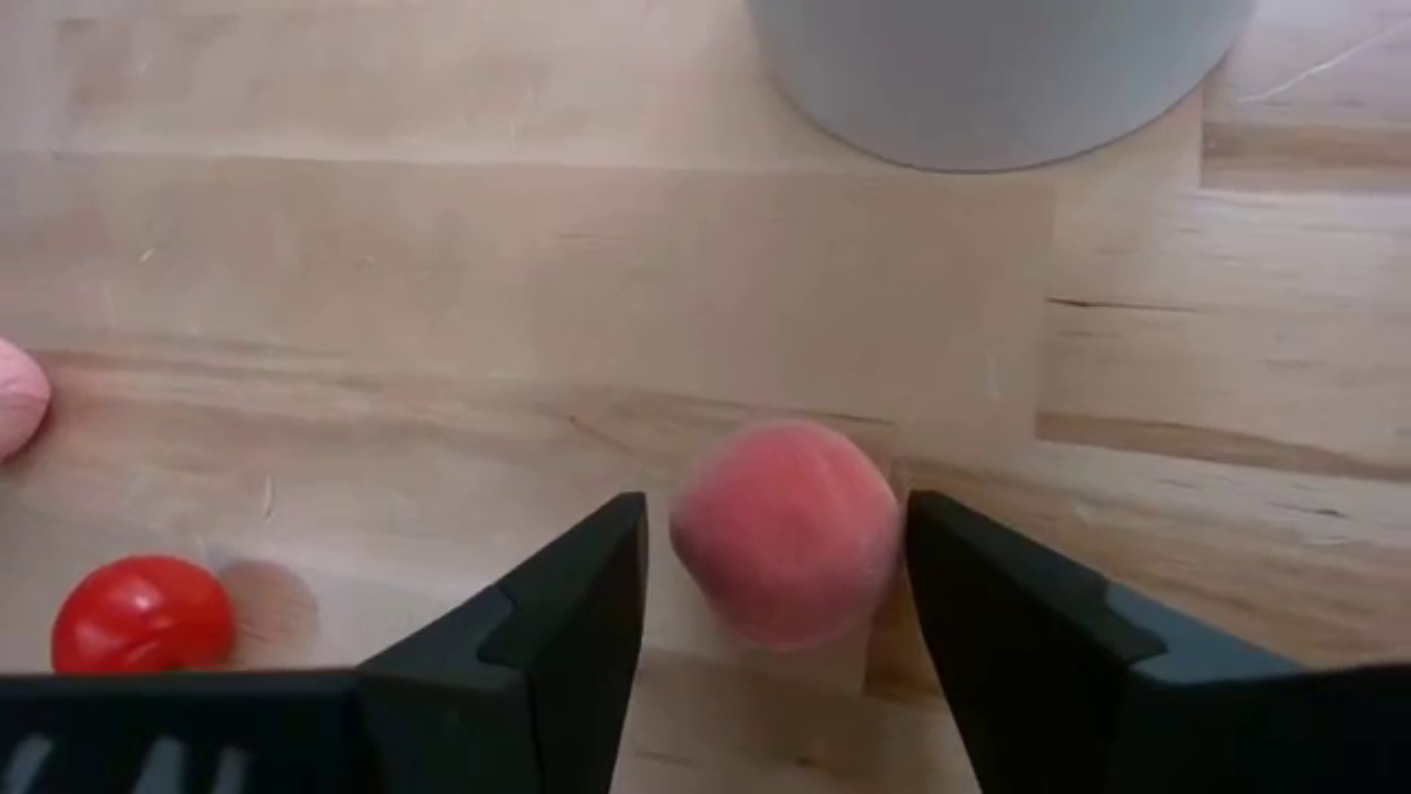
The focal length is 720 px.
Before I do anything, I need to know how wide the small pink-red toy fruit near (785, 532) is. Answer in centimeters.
About 3 cm
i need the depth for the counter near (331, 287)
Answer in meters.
About 0.16 m
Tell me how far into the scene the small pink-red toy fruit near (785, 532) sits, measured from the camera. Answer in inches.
About 4 in
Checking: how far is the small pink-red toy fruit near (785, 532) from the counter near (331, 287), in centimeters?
About 12 cm
